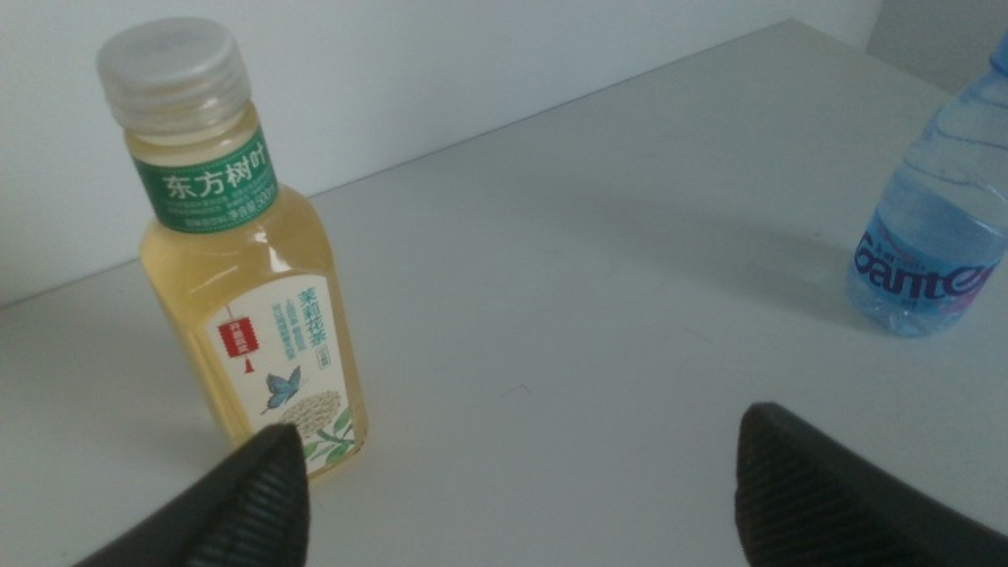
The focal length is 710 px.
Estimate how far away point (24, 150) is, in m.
0.371
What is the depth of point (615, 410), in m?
0.375
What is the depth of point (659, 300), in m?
0.436
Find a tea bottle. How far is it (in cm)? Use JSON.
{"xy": [252, 270], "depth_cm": 24.7}
